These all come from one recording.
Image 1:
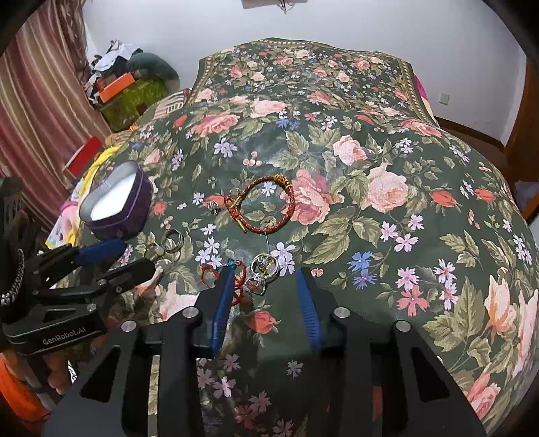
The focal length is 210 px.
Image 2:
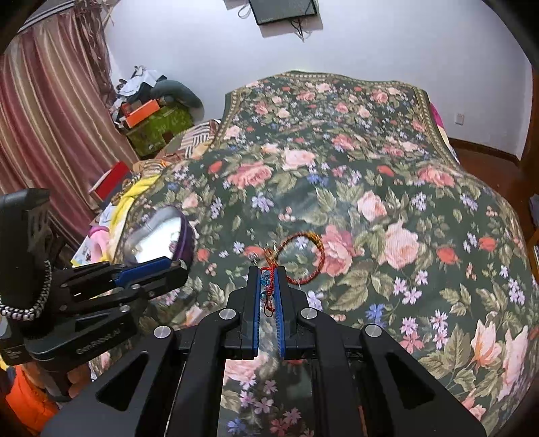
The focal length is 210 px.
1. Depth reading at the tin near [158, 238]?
approx. 25.2 cm
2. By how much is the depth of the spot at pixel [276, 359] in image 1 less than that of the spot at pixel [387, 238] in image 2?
6.9 cm
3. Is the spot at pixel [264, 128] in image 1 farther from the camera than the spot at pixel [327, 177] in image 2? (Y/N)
N
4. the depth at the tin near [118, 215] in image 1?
approx. 16.8 cm
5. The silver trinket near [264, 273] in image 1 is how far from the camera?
approx. 15.2 cm
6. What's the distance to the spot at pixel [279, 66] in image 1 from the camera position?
approx. 53.5 cm
